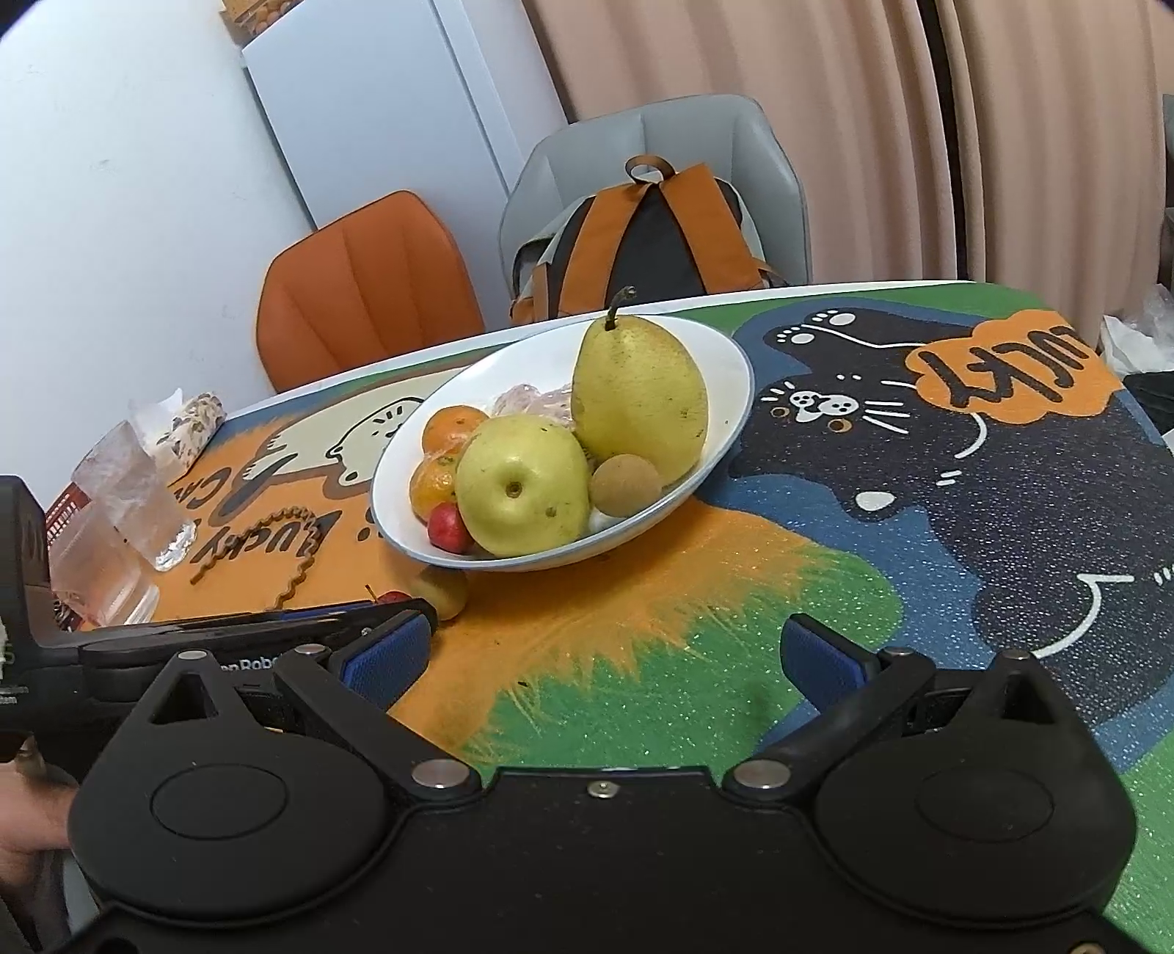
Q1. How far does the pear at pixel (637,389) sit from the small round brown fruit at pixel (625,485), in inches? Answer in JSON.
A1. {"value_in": 1.5}

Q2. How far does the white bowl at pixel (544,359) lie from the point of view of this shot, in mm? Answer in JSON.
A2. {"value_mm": 352}

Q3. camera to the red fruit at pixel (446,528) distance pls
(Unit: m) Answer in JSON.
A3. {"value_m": 0.241}

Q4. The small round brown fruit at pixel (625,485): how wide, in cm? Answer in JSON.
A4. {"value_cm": 2.9}

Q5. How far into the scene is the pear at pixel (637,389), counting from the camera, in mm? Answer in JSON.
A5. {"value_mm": 211}

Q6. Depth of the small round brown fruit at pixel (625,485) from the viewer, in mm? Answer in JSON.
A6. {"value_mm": 212}

